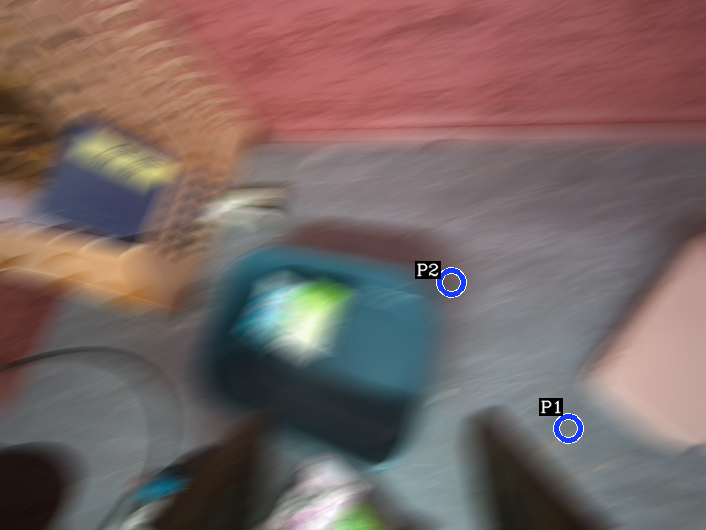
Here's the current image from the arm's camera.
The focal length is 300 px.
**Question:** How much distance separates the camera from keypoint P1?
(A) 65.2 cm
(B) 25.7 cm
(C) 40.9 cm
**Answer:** B

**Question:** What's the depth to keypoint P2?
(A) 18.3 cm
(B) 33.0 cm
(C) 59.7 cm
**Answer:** B

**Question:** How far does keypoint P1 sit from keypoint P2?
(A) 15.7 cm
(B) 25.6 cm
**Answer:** A

